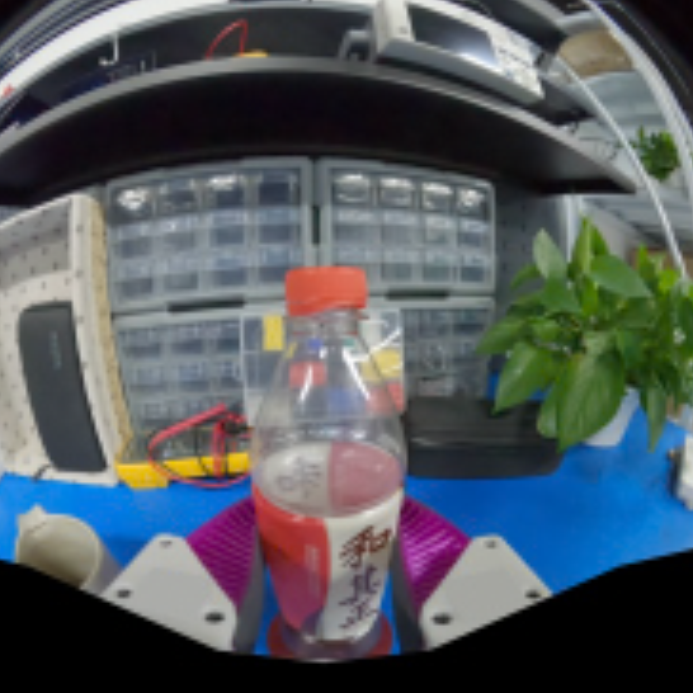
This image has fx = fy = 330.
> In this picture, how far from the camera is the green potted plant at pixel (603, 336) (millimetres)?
274mm
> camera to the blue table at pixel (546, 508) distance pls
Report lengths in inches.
11.2in
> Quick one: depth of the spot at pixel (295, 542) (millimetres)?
93mm
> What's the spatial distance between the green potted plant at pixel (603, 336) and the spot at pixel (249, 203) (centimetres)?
43.6cm
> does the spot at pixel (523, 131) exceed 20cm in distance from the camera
yes
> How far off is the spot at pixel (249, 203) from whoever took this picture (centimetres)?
37.0cm
